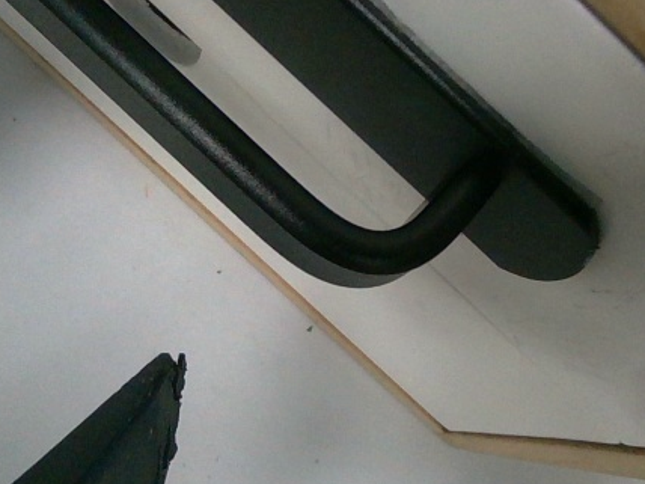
Q: Would you say the surface at (x=508, y=95) or the surface at (x=85, y=201) is farther from the camera?
A: The surface at (x=85, y=201)
Q: Would you say the surface at (x=128, y=431) or the surface at (x=180, y=349) is farther from the camera?
A: The surface at (x=180, y=349)
Q: Give the 3D distance separating the surface at (x=180, y=349) and the surface at (x=85, y=201). Use centimeters.
A: 7.2 centimetres
